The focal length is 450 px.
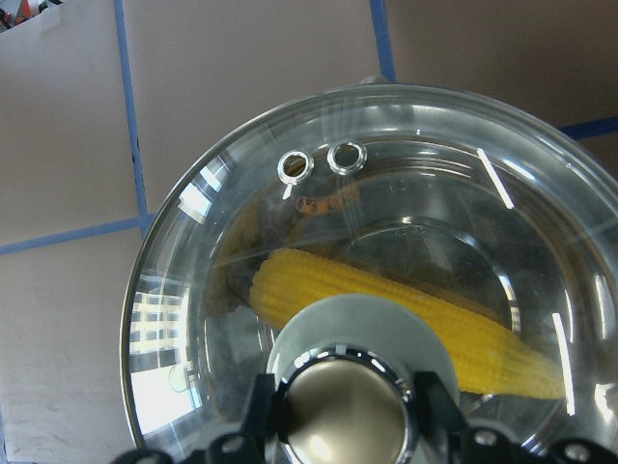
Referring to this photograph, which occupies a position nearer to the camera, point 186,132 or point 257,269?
point 257,269

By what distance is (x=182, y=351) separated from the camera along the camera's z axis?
0.778ft

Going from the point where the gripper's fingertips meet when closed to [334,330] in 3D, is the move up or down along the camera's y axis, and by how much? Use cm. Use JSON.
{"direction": "up", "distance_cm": 2.5}

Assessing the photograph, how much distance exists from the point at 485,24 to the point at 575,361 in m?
0.229

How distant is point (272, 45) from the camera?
36.9cm

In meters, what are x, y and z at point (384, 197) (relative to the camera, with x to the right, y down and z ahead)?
(0.036, -0.016, 0.229)

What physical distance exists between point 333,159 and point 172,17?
11.07 inches

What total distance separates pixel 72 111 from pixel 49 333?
0.231m

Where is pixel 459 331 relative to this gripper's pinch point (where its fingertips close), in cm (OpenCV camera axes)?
(6.2, -0.9, 6.5)

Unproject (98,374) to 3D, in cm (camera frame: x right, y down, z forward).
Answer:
(-21.3, 14.4, 44.0)

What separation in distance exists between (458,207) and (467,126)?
0.044m

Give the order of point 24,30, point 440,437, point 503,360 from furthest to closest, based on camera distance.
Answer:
point 24,30, point 503,360, point 440,437

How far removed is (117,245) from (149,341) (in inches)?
9.01

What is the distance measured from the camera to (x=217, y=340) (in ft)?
0.794

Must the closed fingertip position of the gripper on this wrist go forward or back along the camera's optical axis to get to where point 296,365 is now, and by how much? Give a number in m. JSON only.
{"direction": "back", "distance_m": 0.019}

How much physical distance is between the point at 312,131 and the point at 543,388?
0.163 meters

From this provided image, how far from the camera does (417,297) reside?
23.5cm

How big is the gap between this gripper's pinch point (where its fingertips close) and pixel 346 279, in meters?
0.087

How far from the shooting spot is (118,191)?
43.1 cm

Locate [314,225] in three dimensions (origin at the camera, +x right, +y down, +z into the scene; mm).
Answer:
(0, -2, 238)

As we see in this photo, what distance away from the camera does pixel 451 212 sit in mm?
223

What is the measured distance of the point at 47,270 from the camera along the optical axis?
46.6 centimetres

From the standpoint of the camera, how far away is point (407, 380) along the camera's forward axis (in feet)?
0.456

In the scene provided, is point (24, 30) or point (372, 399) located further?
point (24, 30)

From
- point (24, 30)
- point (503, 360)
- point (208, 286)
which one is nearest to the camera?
point (503, 360)

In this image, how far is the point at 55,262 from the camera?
18.19 inches

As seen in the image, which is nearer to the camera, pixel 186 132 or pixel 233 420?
pixel 233 420
